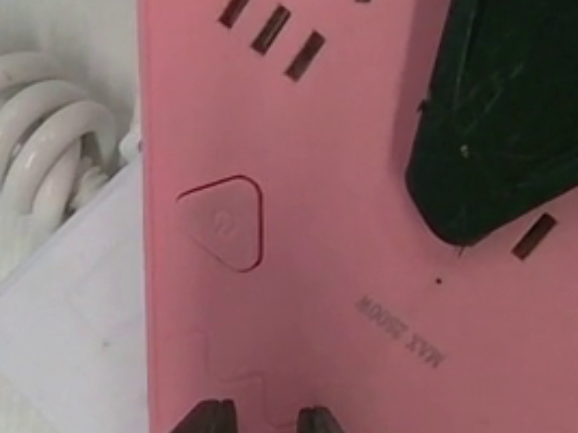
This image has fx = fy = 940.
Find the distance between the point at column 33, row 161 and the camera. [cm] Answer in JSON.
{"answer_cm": 19.7}
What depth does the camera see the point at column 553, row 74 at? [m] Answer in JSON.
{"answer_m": 0.116}
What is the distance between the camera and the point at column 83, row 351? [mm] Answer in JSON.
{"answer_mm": 199}
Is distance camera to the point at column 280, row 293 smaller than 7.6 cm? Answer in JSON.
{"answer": false}
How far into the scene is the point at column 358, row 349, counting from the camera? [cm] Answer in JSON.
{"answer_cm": 14.2}
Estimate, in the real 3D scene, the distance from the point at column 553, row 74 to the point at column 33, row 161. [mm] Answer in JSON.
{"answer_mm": 118}
